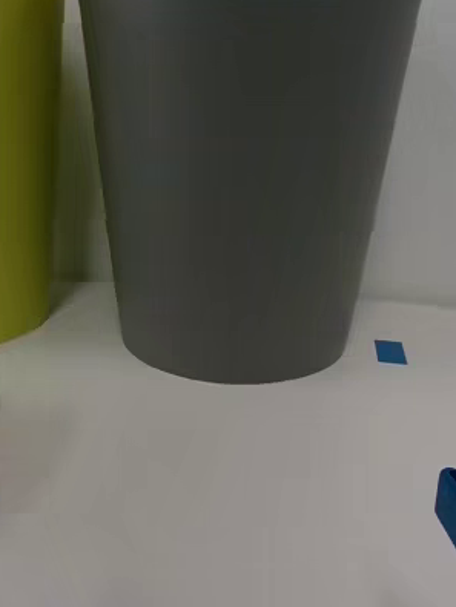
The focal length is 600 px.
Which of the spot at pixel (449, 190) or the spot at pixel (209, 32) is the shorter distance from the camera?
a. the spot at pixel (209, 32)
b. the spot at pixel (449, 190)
a. the spot at pixel (209, 32)
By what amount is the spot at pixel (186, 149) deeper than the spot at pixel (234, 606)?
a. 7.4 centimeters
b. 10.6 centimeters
b. 10.6 centimeters
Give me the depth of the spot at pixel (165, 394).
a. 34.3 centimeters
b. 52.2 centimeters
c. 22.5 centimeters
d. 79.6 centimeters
a. 34.3 centimeters
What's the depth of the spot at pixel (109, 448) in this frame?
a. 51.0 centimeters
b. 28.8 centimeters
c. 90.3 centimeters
b. 28.8 centimeters
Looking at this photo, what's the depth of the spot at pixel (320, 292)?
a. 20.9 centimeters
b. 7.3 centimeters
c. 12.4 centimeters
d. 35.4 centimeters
d. 35.4 centimeters
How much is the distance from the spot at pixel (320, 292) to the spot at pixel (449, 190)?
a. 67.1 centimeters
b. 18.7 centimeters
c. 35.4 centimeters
b. 18.7 centimeters
